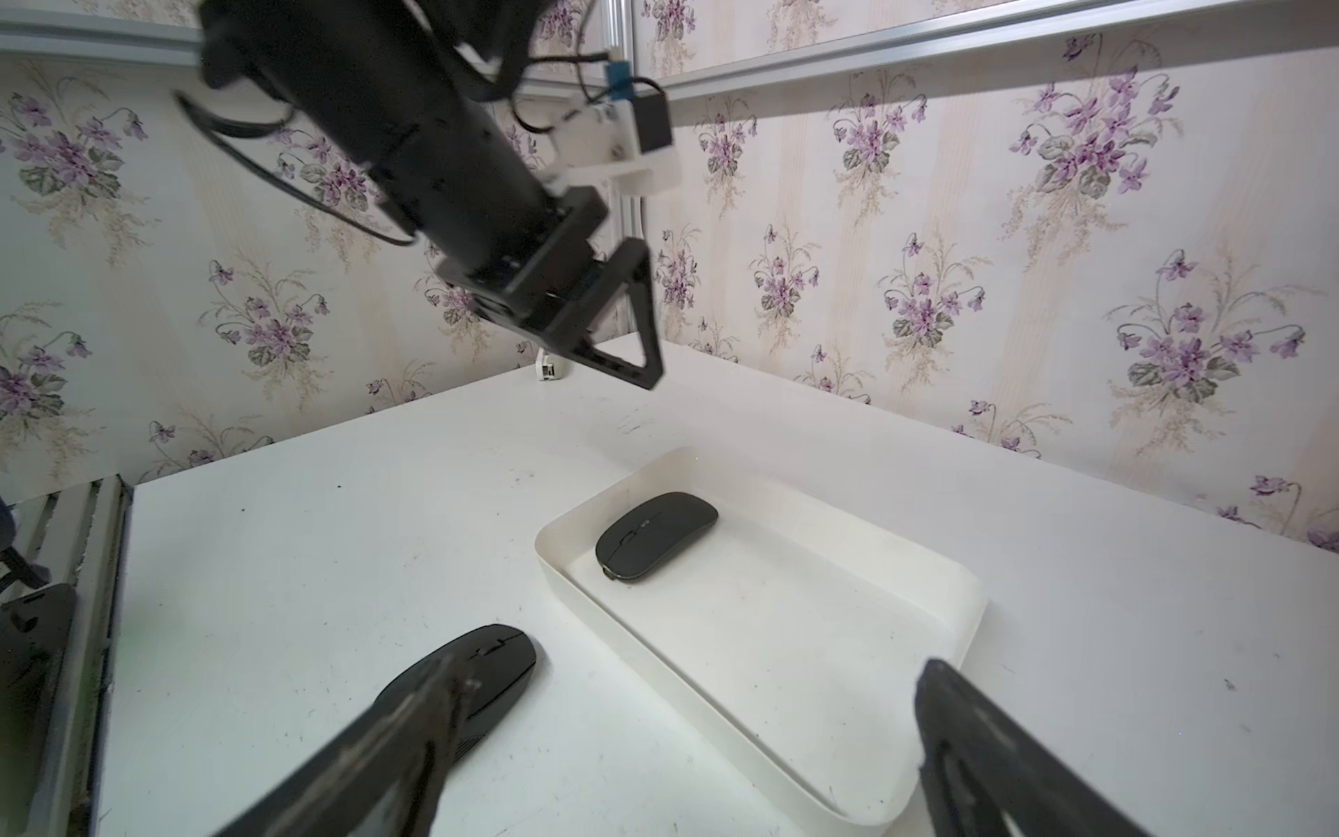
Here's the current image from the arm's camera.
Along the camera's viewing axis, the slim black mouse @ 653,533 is 38 cm out.
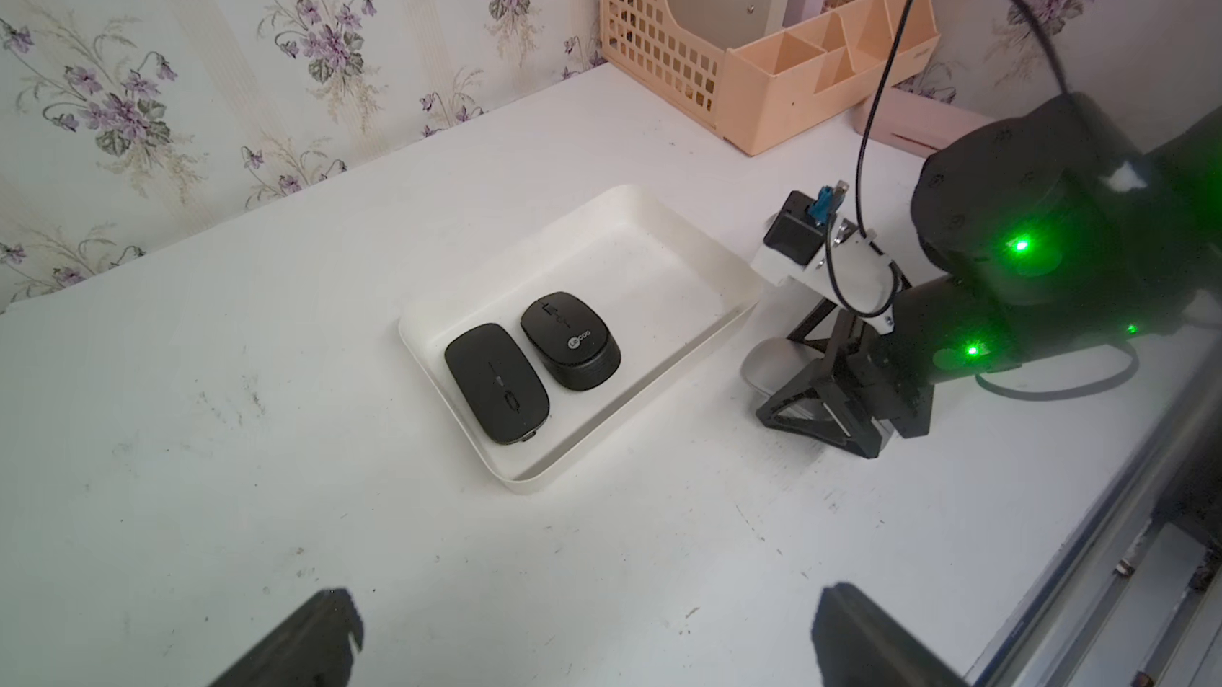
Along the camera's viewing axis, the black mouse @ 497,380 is 38 cm out.
